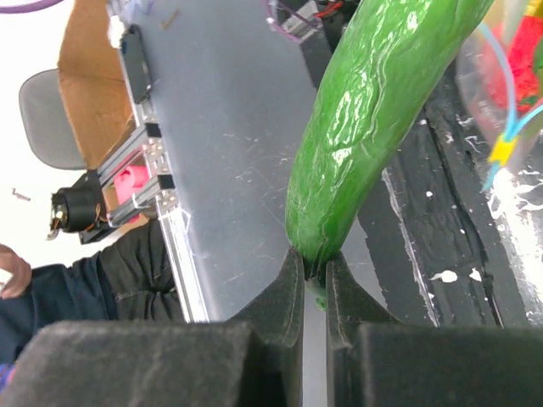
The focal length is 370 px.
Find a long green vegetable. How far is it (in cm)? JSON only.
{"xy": [402, 38], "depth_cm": 8.9}
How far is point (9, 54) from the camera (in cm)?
116.5
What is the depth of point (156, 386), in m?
0.031
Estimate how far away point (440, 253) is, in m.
0.400
